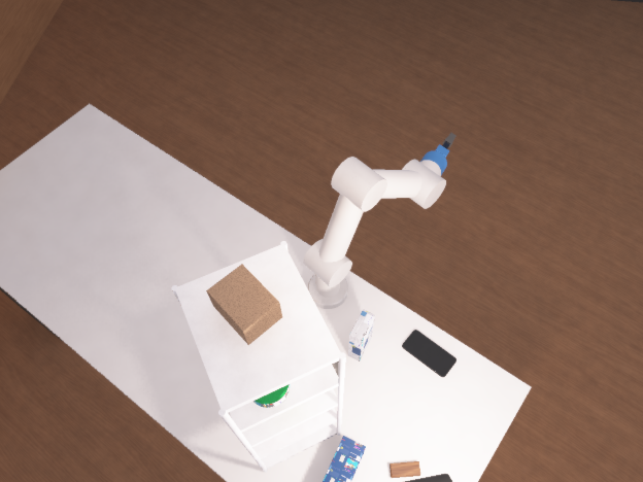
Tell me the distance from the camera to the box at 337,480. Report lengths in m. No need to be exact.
1.3m
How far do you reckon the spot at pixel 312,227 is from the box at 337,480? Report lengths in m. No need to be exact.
1.7m
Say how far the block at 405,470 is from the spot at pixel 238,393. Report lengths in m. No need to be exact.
0.7m
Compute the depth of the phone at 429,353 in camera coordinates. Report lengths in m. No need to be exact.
1.6m
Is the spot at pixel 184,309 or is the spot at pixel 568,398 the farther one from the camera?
The spot at pixel 568,398
